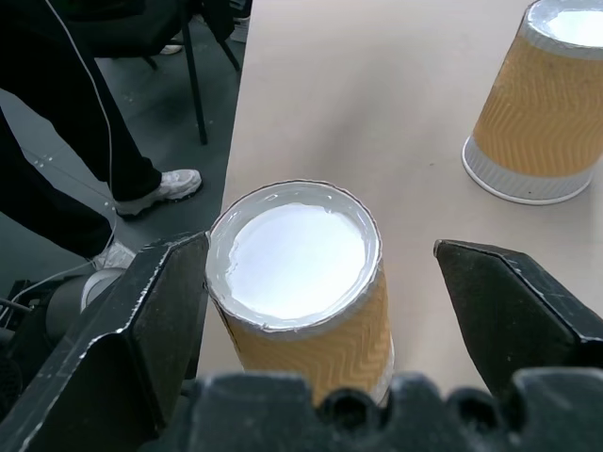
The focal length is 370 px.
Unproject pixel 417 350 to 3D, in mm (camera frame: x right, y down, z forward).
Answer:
(59, 60, 175)

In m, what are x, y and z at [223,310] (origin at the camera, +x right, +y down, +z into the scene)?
(-0.019, 0.023, 0.100)

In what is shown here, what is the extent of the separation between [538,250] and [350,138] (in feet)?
0.460

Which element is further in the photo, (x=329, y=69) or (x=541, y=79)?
(x=329, y=69)

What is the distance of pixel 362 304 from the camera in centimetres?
10.0

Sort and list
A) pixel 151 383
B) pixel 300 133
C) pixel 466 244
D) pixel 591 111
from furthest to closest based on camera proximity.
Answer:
pixel 300 133, pixel 591 111, pixel 466 244, pixel 151 383

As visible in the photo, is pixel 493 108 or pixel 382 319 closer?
pixel 382 319

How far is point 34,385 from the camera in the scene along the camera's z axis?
5.2 centimetres

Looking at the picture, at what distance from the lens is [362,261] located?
0.342ft

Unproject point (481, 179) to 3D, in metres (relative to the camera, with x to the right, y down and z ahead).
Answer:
(0.114, -0.028, 0.223)

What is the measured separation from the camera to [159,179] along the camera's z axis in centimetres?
121.9

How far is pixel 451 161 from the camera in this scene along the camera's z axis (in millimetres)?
247

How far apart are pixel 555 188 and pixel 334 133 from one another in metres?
0.145

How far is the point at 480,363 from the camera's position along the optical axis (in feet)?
0.271

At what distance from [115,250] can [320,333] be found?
44.71 inches

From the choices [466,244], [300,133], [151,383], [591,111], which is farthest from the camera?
[300,133]

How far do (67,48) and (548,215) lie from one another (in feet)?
3.002

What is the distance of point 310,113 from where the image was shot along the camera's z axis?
0.291 m

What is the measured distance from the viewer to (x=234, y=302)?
101mm

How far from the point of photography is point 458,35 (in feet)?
1.102

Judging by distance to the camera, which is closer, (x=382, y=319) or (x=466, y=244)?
(x=466, y=244)

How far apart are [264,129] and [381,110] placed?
0.301ft

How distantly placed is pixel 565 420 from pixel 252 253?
8.2cm
